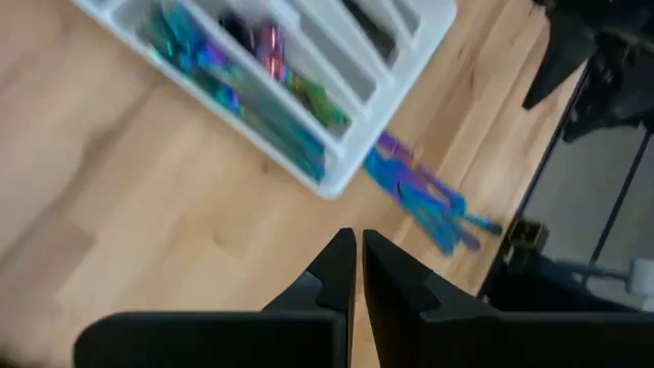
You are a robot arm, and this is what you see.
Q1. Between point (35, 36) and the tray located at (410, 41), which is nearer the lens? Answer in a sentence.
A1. Depth-wise, of the tray located at (410, 41) and point (35, 36), the nearer is point (35, 36).

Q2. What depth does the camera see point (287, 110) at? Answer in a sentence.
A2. The depth at point (287, 110) is 35.2 cm.

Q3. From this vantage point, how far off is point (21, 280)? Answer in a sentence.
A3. The camera is separated from point (21, 280) by 28.2 cm.

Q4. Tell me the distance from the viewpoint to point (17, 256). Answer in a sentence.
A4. Point (17, 256) appears at a camera distance of 28.0 cm.

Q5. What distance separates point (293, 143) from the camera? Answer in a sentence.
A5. From the lens, point (293, 143) is about 36.7 cm away.

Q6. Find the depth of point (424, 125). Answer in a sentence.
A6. In this image, the depth of point (424, 125) is roughly 46.8 cm.

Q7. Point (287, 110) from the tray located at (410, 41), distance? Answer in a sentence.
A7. The estimated distance from the tray located at (410, 41) to point (287, 110) is 20.4 cm.

